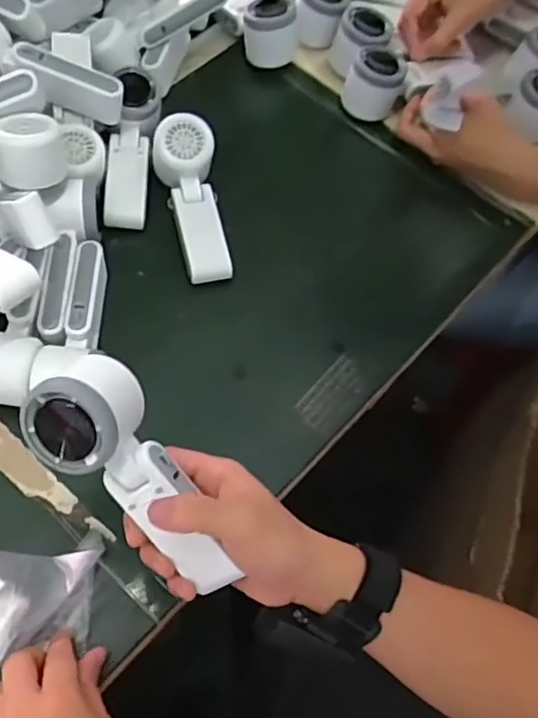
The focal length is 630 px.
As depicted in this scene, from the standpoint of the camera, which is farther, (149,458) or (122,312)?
(122,312)

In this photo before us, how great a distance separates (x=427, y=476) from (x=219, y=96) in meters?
0.895

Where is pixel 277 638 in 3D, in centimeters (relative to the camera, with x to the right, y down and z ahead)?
(0.5, 19.1, 41.3)

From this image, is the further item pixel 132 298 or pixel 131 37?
pixel 131 37

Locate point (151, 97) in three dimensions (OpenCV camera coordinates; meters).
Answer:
(-0.121, -0.260, 0.651)

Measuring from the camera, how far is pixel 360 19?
0.739m

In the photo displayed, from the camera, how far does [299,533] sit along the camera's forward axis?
1.236ft

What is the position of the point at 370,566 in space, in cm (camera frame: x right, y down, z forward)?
(6.3, 13.2, 39.1)

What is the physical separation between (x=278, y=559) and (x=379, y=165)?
56.6cm

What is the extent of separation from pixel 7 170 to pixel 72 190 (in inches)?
2.26

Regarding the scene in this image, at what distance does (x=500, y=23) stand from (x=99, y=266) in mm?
557

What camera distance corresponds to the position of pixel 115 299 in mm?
603

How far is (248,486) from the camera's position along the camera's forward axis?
1.255ft

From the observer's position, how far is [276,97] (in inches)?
30.83

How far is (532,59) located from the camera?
734 mm

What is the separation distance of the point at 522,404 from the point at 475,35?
444 millimetres

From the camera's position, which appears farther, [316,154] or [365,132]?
[316,154]

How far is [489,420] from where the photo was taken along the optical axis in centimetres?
86.8

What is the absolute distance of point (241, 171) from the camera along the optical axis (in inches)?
35.18

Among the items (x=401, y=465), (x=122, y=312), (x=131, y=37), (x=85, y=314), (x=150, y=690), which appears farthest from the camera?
(x=401, y=465)

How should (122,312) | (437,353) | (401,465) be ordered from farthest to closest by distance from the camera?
(401,465), (437,353), (122,312)

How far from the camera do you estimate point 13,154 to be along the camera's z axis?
20.63 inches

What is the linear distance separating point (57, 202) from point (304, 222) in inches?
15.91
